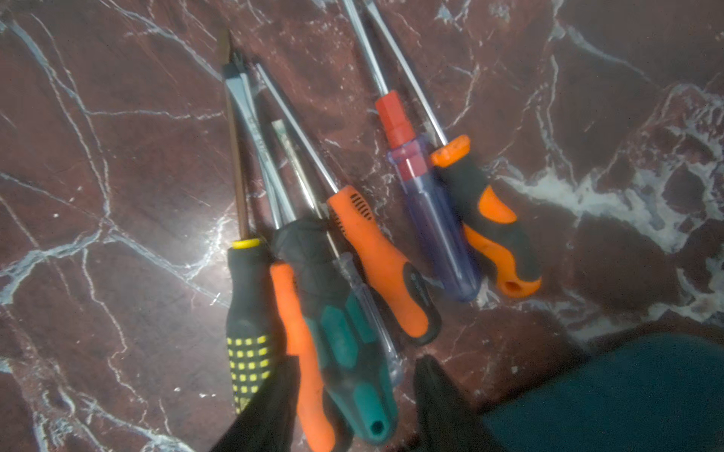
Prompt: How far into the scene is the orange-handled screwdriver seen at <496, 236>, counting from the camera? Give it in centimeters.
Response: Roughly 11.7 cm.

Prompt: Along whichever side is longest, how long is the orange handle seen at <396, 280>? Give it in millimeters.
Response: around 81 mm

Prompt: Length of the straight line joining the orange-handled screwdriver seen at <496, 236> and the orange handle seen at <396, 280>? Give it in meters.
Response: About 0.050 m.

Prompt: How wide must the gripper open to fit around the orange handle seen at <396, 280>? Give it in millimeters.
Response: It measures about 21 mm.

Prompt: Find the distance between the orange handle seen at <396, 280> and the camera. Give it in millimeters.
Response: Estimated at 119 mm.

